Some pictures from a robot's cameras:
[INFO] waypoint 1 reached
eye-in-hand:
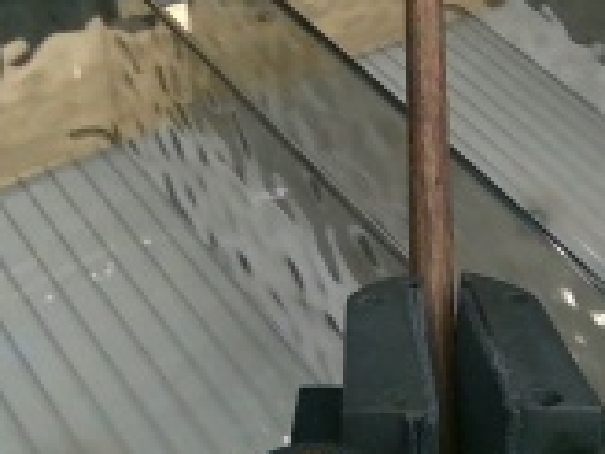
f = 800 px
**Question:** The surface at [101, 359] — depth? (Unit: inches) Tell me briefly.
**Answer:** The camera is 9.5 inches from the surface at [101, 359].

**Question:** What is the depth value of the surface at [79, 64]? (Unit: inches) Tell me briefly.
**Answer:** It's about 11.2 inches away.

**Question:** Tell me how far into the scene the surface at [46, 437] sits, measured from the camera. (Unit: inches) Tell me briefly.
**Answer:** 8.8 inches.

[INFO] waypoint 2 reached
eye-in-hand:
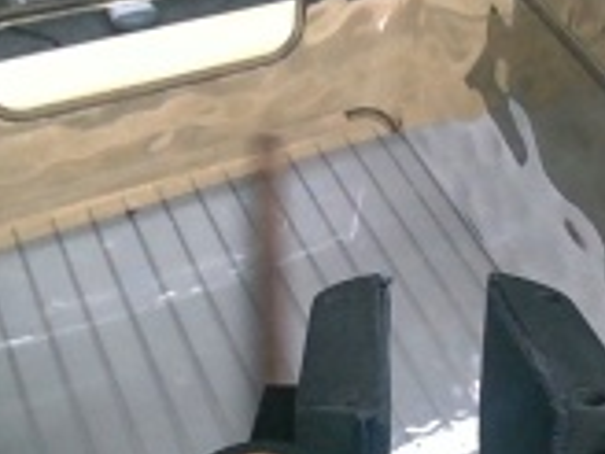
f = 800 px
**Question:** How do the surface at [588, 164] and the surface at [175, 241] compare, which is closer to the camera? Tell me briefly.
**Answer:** It looks like the surface at [588, 164] is nearer.

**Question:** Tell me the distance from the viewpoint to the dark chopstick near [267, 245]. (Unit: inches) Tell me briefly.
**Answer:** Its depth is about 8.9 inches.

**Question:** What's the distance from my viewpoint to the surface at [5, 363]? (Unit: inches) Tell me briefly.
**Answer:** Looks like 7.9 inches.

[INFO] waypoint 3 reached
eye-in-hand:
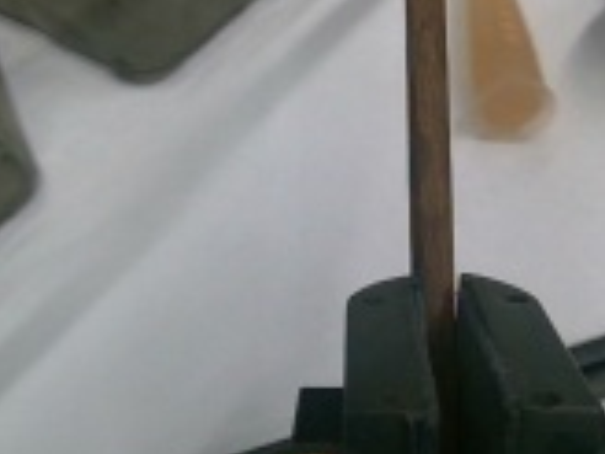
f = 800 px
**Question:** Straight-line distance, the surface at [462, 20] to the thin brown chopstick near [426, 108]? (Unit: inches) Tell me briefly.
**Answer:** Straight line: 5.3 inches.

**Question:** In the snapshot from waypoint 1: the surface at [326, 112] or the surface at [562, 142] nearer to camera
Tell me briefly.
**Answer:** That's the surface at [326, 112].

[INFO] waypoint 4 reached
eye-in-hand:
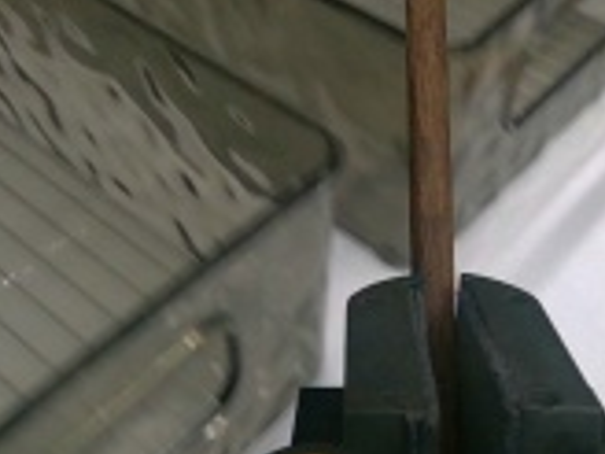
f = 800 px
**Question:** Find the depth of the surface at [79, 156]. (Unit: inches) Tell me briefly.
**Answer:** It's 9.6 inches away.

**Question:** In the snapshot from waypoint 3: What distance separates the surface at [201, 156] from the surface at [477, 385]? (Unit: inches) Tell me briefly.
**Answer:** Close to 5.2 inches.

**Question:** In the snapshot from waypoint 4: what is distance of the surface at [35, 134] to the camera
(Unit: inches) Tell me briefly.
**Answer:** Its depth is about 10.2 inches.

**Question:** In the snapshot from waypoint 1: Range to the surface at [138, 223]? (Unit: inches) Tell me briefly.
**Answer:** It's about 11.0 inches away.

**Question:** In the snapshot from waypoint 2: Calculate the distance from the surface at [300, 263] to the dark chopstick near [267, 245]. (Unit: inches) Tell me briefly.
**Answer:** ~0.4 inches

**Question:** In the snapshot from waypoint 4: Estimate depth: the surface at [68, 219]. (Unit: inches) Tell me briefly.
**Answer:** It's about 9.5 inches away.

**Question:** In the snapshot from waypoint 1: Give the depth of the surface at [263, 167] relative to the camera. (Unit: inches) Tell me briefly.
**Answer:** Looks like 8.7 inches.

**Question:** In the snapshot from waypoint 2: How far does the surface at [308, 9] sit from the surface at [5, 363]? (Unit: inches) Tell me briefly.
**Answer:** It comes to 4.8 inches.

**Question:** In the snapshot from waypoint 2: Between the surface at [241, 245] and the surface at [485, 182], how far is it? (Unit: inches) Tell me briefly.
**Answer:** Straight line: 2.8 inches.

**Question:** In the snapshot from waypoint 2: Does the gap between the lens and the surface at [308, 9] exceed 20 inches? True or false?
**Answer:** false

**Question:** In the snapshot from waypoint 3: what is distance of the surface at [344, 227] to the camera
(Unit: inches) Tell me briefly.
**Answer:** 7.5 inches, roughly.

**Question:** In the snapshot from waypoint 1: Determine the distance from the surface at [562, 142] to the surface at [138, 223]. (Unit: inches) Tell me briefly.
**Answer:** Roughly 7.0 inches.

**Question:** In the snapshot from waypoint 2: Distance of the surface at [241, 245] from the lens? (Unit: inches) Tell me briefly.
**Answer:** The camera is 8.9 inches from the surface at [241, 245].

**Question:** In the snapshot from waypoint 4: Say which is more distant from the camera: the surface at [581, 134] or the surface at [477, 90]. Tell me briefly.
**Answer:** Farther: the surface at [581, 134]

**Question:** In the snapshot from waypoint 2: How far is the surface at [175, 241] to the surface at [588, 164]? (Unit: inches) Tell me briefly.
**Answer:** It comes to 4.4 inches.

